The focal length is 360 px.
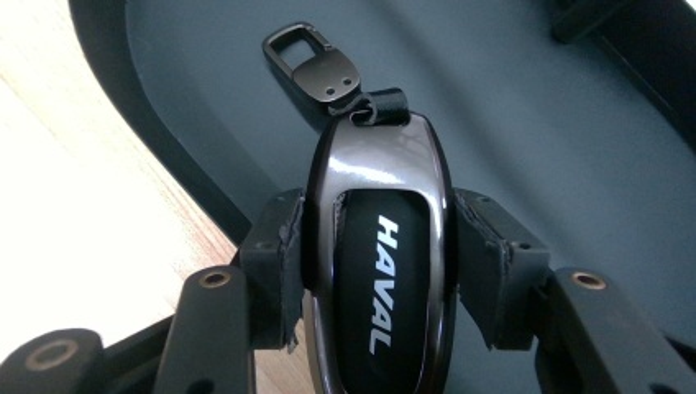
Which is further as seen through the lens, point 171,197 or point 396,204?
point 171,197

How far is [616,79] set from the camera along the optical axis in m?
0.140

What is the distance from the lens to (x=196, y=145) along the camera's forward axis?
0.140 m

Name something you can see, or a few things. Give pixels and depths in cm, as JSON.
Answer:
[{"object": "small black clip", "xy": [312, 58], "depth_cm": 13.6}, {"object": "glossy dark car key fob", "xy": [378, 253], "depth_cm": 8.7}]

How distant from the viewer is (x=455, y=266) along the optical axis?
89 mm

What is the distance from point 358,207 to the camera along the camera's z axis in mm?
90

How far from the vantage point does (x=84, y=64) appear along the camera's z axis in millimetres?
140

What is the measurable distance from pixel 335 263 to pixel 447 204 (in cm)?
3.1

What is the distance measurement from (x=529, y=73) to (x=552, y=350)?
0.370ft

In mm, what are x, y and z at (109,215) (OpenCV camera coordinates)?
(-93, 8, 139)

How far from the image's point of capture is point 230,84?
0.462 ft

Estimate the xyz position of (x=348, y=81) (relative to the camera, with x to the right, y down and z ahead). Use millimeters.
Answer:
(1, -44, 136)

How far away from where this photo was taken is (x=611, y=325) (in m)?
0.054

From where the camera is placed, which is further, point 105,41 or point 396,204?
point 105,41

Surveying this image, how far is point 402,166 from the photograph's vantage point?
0.091 meters

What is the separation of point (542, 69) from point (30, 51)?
202 millimetres

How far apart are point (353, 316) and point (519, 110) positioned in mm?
106
